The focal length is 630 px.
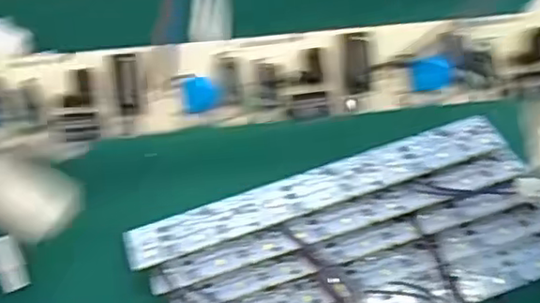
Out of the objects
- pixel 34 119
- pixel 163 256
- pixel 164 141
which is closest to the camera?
pixel 34 119

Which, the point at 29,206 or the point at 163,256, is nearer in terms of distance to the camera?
the point at 29,206

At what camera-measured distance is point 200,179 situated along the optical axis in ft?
1.195

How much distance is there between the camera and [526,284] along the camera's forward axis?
0.319 meters

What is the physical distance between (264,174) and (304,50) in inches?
7.98

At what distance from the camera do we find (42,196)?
0.635ft

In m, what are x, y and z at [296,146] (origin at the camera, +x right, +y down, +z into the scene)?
(0.016, -0.002, 0.377)

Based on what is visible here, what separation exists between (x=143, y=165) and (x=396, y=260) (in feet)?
0.476

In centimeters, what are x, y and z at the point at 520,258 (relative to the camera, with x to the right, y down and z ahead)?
(12.8, 5.5, 32.0)

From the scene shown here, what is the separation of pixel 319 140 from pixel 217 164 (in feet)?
0.205

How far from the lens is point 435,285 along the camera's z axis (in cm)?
31.6

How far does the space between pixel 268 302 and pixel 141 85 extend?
6.31 inches

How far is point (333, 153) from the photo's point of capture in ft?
1.240

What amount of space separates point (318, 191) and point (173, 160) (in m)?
0.091

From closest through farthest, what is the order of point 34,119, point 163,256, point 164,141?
point 34,119 → point 163,256 → point 164,141

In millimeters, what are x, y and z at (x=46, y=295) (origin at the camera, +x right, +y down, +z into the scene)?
(-111, 72, 312)

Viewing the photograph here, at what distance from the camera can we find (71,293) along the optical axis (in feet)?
1.038

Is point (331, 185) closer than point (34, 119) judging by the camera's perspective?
No

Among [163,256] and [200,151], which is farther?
[200,151]

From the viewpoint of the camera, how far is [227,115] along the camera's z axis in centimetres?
18.0

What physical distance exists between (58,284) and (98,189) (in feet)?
0.173

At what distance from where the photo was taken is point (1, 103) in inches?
6.80

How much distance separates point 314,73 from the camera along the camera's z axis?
17.8cm
